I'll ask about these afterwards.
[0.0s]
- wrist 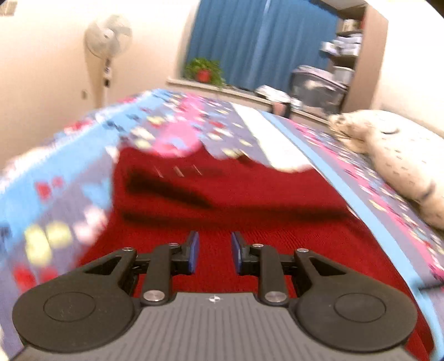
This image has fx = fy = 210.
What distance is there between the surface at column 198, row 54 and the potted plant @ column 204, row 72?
approx. 0.479 m
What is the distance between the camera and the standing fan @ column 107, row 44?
approx. 1.203 m
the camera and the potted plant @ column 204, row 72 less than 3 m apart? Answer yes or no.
yes
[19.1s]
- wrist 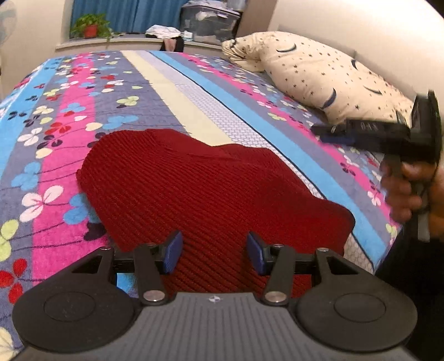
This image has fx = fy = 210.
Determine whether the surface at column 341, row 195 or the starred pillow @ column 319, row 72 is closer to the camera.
the surface at column 341, row 195
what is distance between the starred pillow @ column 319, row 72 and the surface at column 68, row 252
approx. 1.180 m
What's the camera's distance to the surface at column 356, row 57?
approx. 1.078 m
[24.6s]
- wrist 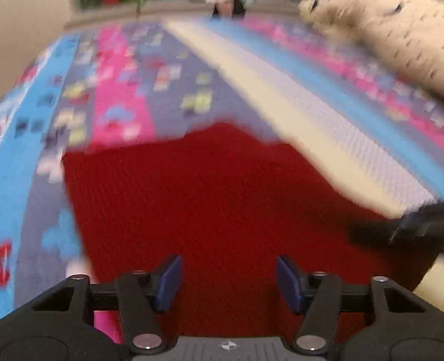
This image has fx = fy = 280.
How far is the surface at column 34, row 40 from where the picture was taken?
approx. 1.317 m
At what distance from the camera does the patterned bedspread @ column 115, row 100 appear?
approx. 0.542 m
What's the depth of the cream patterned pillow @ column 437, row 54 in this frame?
approx. 0.699 m
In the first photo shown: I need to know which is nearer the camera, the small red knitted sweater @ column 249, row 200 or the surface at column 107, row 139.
the small red knitted sweater @ column 249, row 200
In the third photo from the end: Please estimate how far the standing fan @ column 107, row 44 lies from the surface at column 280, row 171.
approx. 1.681 m
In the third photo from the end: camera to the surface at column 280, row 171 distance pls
approx. 0.461 m
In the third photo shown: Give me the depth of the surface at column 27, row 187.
approx. 0.335 m
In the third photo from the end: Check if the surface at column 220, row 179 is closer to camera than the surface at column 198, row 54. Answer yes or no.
yes
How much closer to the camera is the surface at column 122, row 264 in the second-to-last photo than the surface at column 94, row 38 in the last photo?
0.908 m
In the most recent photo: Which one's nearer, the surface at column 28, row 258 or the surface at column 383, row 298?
the surface at column 383, row 298
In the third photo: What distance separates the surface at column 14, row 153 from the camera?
approx. 0.389 m
